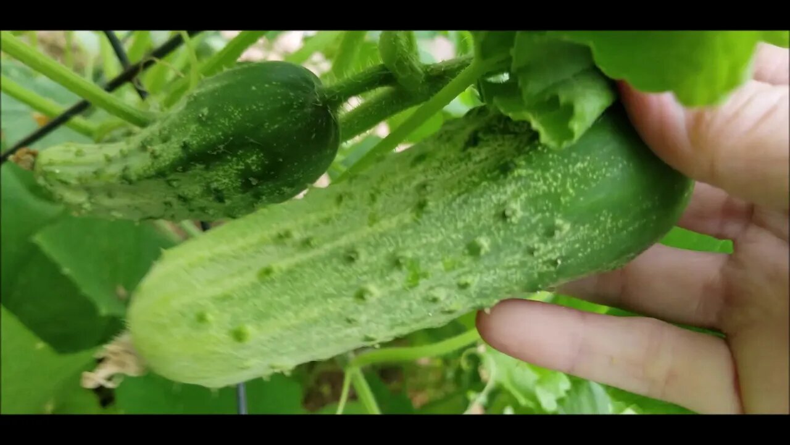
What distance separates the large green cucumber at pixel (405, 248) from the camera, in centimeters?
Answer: It's roughly 20.5 cm from the lens.
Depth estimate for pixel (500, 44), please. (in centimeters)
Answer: 19.4 cm or so.
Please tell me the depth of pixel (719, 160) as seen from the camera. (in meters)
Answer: That's 0.192 m.
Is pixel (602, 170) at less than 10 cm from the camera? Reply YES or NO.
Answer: NO
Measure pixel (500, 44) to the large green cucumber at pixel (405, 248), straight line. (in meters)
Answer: They're about 0.046 m apart.
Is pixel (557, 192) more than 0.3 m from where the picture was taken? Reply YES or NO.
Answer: NO
